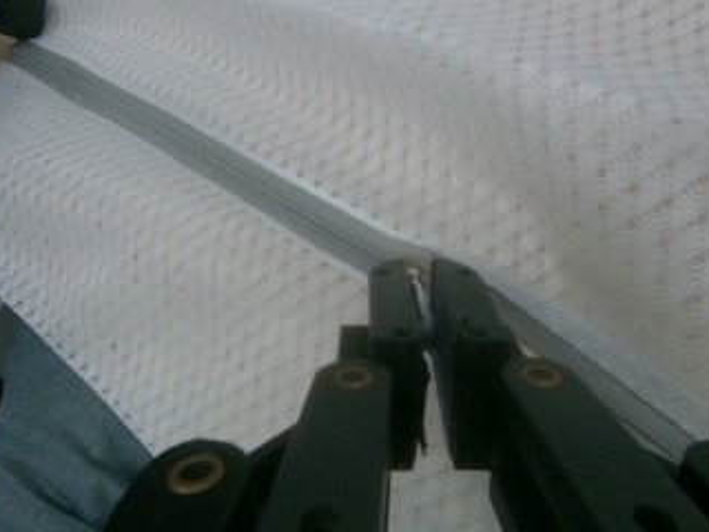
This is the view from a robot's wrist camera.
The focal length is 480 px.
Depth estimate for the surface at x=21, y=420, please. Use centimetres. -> 25.1 cm
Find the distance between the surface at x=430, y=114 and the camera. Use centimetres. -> 15.5 cm
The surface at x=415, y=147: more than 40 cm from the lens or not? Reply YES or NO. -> NO
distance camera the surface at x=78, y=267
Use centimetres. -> 19.1 cm
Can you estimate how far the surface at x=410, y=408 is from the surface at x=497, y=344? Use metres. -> 0.018 m
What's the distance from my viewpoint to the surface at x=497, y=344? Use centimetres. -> 7.4 cm
